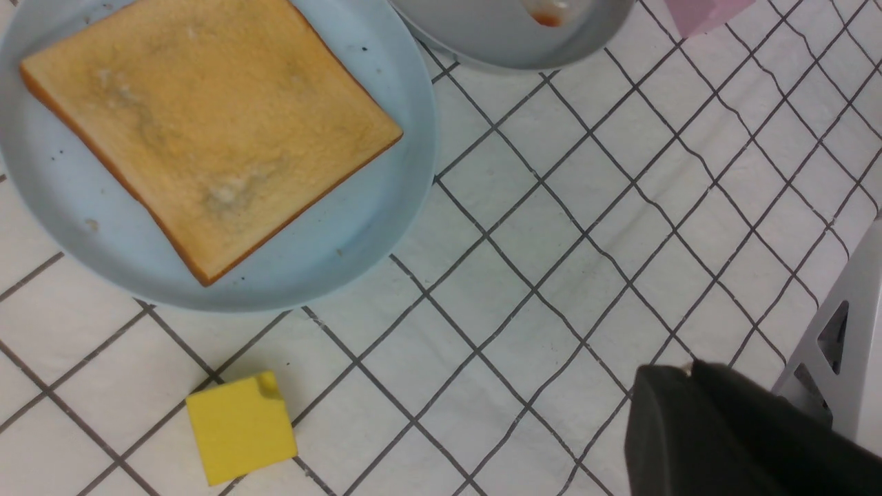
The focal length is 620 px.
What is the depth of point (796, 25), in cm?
45.0
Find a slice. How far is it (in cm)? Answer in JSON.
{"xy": [200, 88], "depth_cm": 27.5}
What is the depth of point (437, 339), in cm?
31.0
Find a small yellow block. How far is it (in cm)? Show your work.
Pixel: (243, 431)
Opposite edges: (227, 384), (254, 469)
Apparent size = √((254 − 227)² + (469 − 384)²) = 89 px
Real size ≈ 3.4 cm
Depth = focal length × real size / apparent size = 620 × 3.4 / 89 = 23.7 cm
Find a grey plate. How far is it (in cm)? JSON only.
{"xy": [485, 29], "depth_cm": 35.4}
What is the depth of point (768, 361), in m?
0.380
